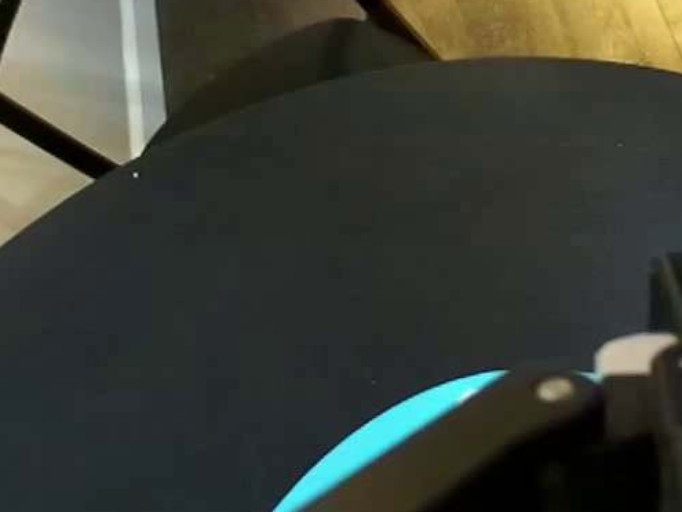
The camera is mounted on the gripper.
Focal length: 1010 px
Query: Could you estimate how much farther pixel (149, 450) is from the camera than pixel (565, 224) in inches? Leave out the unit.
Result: 4.4
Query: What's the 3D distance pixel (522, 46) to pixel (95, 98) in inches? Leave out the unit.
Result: 29.5
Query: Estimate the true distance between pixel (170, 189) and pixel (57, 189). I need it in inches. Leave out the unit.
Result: 35.3
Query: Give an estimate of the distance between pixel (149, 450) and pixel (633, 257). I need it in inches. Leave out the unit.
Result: 12.8
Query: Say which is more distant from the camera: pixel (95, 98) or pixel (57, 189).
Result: pixel (95, 98)
